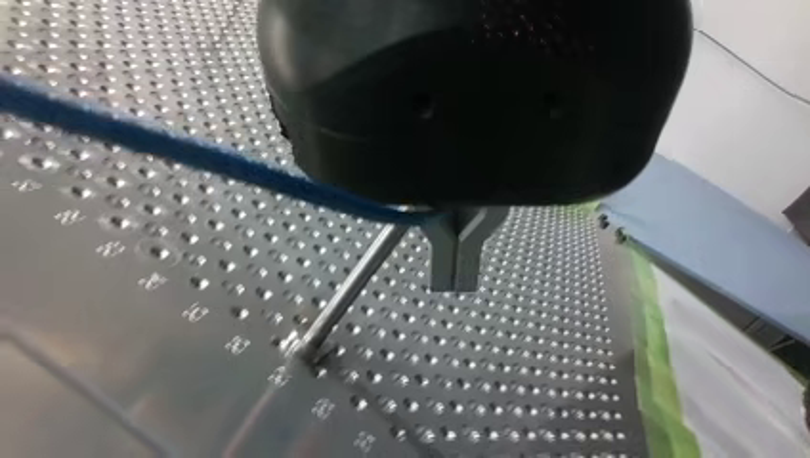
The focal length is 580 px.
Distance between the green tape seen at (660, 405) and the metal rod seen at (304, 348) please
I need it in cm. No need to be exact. 29 cm.
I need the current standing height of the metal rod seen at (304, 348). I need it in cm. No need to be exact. 7 cm.
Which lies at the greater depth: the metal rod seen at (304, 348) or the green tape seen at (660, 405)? The green tape.
